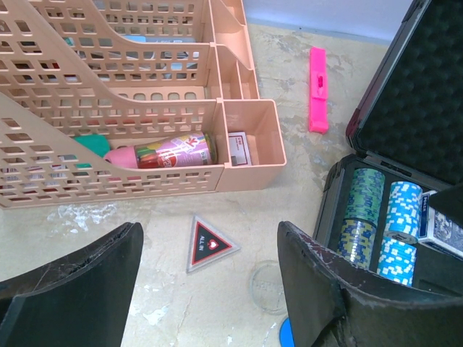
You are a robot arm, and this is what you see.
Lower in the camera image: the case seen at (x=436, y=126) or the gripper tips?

the gripper tips

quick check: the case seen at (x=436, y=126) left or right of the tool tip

right

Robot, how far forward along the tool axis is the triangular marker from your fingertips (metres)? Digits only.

0.109

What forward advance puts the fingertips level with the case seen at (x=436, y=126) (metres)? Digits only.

0.237

